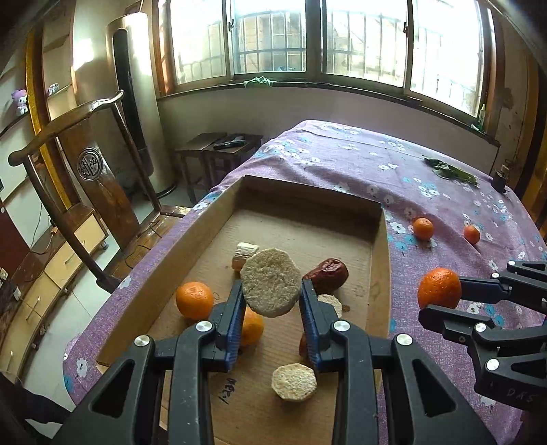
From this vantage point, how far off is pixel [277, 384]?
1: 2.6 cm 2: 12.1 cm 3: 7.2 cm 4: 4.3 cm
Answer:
2
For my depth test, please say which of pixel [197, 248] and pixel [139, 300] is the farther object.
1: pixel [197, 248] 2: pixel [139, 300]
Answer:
1
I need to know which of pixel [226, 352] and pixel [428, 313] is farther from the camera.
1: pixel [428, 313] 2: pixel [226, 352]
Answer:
1
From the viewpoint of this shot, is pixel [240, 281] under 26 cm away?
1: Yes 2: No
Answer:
1
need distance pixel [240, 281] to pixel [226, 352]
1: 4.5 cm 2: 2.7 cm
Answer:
1
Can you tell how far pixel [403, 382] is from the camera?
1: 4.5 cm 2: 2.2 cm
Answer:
1
